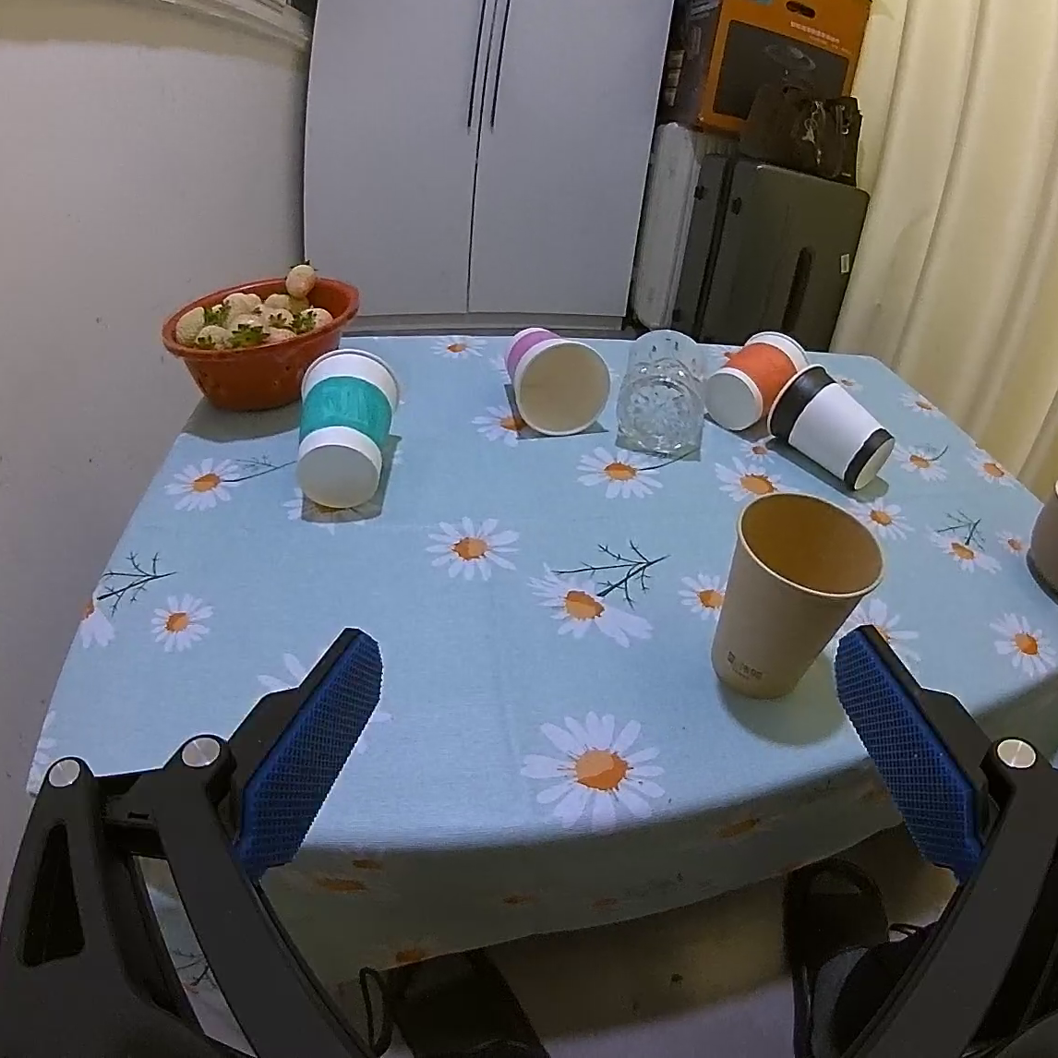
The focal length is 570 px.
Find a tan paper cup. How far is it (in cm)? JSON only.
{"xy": [806, 559], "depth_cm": 27.5}
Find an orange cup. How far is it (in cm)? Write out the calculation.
Location: (739, 393)
Edges: (726, 363), (769, 406)
Size in the image = √((769 − 726)² + (406 − 363)²) = 61 px
True size ≈ 5.2 cm
Depth = focal length × true size ÷ size in the image = 570 × 5.2 ÷ 61 = 48.6 cm
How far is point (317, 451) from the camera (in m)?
0.308
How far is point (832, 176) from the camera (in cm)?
117.9
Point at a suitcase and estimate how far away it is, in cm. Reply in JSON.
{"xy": [771, 239], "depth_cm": 122.5}
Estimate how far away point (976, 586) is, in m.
0.359
